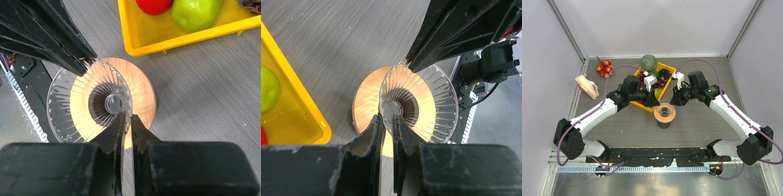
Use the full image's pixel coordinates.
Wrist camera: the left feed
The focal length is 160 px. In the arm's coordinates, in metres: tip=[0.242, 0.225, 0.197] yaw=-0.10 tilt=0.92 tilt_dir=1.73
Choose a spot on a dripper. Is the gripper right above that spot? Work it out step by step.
Dripper: at (77, 102)
Going straight down, the gripper lands at: (159, 106)
Error right in the picture ≈ -0.080 m
Error up in the picture ≈ 0.012 m
Picture right, in the arm's axes = (cos(yaw), sin(yaw)) = (cos(-0.10), sin(-0.10)) = (0.995, -0.100)
Picture up, in the arm's axes = (-sin(yaw), cos(yaw)) = (0.100, 0.995)
Move = error right * picture right + error up * picture up = -0.080 * (0.995, -0.100) + 0.012 * (0.100, 0.995) = (-0.078, 0.020) m
Target = tip + move = (0.242, 0.225) + (-0.078, 0.020) = (0.164, 0.245) m
Length of the move = sqrt((-0.078)^2 + 0.020^2) = 0.081 m
Lined up (within 0.02 m)? 0.081 >= 0.02, so no
